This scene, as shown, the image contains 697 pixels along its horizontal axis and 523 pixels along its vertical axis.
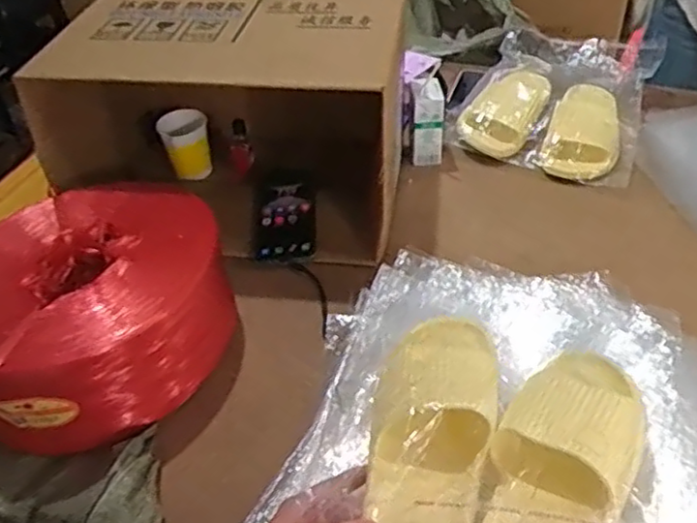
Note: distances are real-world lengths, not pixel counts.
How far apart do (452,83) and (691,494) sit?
0.820m

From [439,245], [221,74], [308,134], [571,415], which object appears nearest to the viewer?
[571,415]

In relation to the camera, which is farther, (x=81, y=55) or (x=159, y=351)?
(x=81, y=55)

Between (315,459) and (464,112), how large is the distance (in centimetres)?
62.5

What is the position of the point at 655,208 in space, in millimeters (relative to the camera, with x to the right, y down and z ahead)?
(406, -70, 875)

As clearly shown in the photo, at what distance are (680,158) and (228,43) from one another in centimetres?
65.7

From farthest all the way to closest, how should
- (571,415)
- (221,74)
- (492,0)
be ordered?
(492,0) → (221,74) → (571,415)

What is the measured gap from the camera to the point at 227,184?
37.38 inches

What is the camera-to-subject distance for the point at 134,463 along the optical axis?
601mm

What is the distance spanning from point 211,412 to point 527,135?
60.8 centimetres

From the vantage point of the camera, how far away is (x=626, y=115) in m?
1.034

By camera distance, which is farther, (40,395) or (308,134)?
(308,134)

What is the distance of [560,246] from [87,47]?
61.5cm

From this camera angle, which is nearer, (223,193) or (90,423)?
(90,423)

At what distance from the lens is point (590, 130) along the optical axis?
99.4cm

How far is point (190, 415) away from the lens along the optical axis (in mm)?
674

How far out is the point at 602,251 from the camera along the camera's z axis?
0.822m

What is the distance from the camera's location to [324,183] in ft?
3.190

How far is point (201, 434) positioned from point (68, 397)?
0.136 meters

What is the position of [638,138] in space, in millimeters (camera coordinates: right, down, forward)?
(436, -184, 998)

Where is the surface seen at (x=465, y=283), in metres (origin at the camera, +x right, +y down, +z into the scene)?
(0.128, 0.024, 0.730)

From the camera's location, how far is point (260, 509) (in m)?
0.589

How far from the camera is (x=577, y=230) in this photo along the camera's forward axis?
2.788ft
